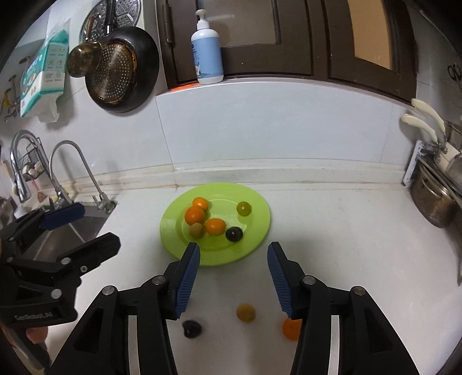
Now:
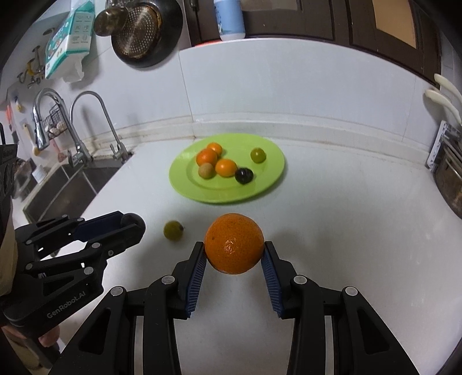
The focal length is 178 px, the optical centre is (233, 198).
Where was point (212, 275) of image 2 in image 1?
[221, 332]
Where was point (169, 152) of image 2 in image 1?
[154, 204]
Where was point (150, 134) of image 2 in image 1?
[131, 182]
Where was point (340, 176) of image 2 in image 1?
[323, 218]
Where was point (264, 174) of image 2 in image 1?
[252, 230]
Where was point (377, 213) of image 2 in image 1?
[360, 250]
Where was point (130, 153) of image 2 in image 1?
[113, 202]
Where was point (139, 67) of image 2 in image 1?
[115, 112]
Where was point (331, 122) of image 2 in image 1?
[311, 161]
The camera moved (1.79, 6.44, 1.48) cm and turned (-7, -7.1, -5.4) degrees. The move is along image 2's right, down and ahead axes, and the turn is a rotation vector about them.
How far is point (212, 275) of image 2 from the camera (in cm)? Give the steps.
Same point in image 1: (221, 332)
Lens distortion: too large to triangulate
Estimated depth ≈ 19.9 cm
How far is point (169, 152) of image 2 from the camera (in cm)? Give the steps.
Same point in image 1: (154, 204)
Lens distortion: too large to triangulate
Estimated depth ≈ 42.9 cm
